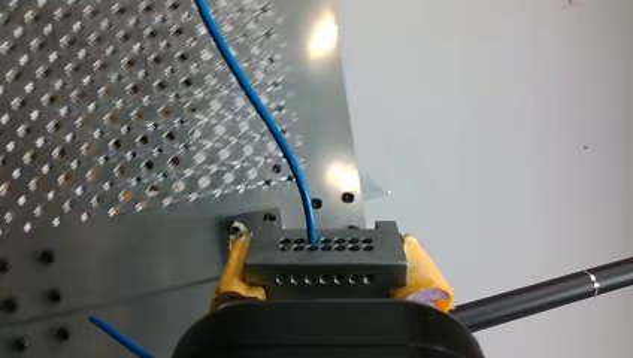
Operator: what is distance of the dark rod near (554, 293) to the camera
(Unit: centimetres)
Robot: 48.3 centimetres
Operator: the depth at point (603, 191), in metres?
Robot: 1.219 metres
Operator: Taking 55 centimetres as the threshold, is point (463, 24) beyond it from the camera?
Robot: yes
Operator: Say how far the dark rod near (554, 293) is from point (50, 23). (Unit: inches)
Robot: 20.9 inches
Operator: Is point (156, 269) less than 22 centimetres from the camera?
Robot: no
